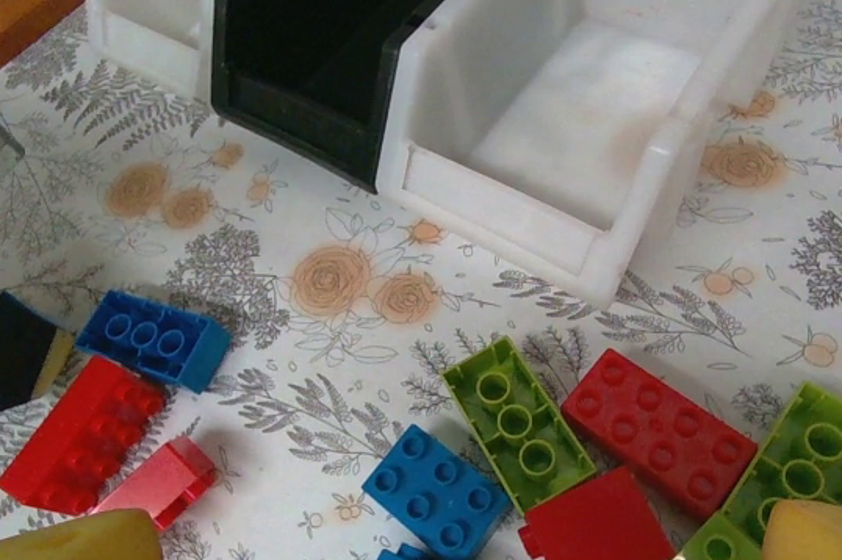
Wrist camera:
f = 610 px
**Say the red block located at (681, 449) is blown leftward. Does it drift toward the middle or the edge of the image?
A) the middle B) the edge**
A

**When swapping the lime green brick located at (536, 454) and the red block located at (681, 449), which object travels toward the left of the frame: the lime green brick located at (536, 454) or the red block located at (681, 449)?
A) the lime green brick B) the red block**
B

